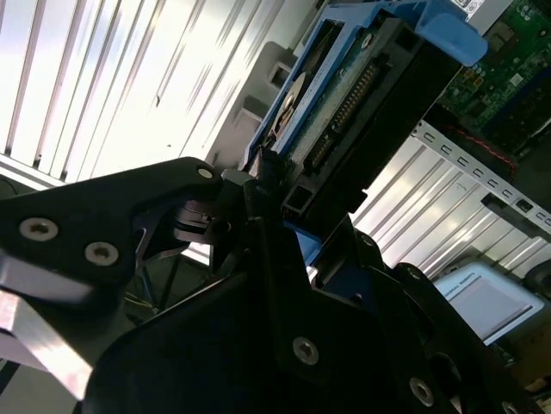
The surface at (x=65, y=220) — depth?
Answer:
I'd say 7.3 centimeters.
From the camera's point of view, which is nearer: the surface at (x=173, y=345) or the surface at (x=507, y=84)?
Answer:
The nearer one is the surface at (x=173, y=345).
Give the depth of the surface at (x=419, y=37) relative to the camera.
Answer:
About 9.7 centimeters.
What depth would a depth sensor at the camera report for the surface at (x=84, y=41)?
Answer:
42.2 centimeters.
